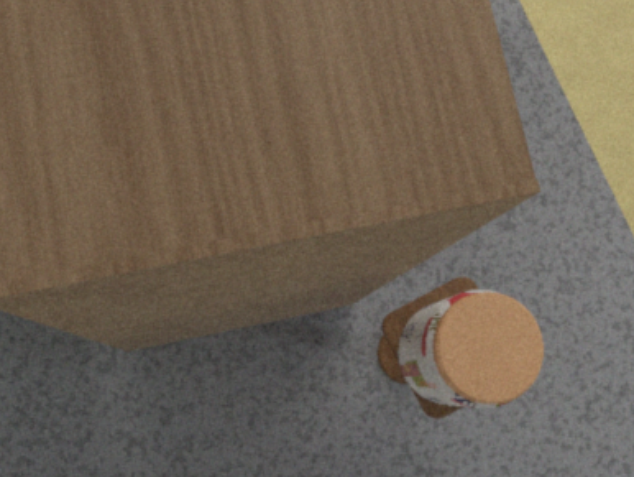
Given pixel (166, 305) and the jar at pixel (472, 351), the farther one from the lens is the jar at pixel (472, 351).
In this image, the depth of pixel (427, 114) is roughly 15 inches.
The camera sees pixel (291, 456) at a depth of 36 inches.
